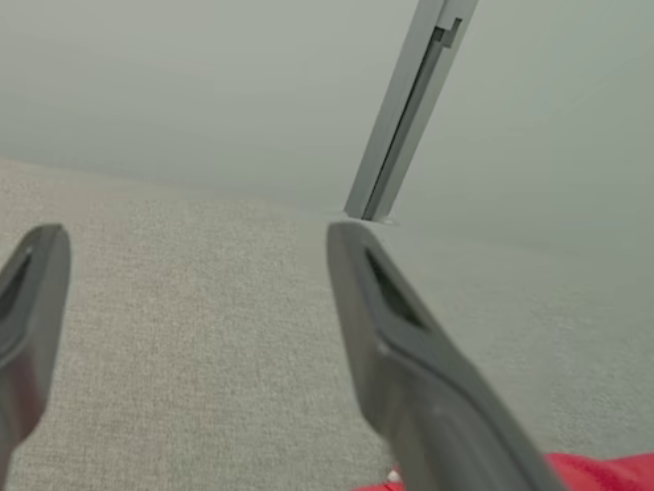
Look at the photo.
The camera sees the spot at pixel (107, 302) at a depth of 0.320 m.
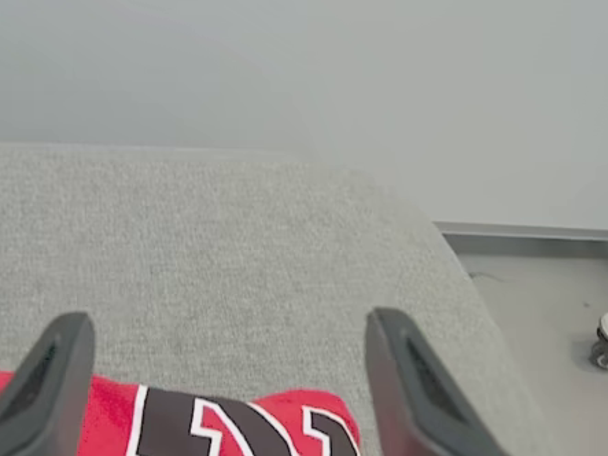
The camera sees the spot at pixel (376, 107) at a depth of 0.708 m.
